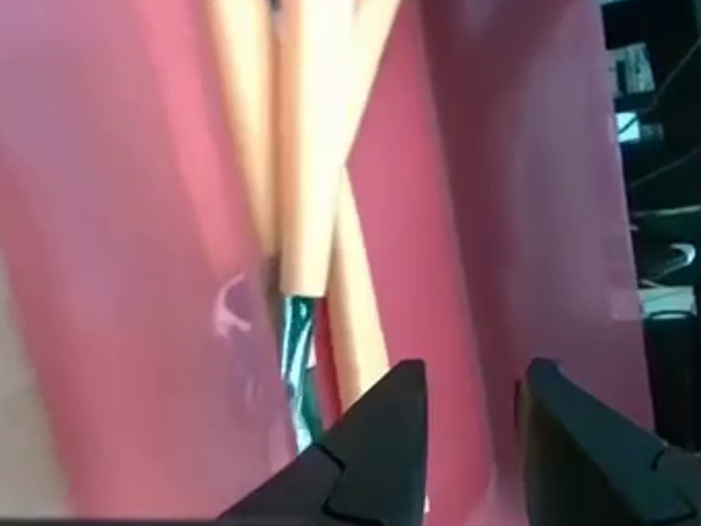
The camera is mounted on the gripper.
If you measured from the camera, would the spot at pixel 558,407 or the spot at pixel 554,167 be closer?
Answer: The spot at pixel 558,407.
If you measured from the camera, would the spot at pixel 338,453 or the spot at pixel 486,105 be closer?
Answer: The spot at pixel 338,453.
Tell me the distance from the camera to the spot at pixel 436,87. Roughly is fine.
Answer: 27 centimetres.
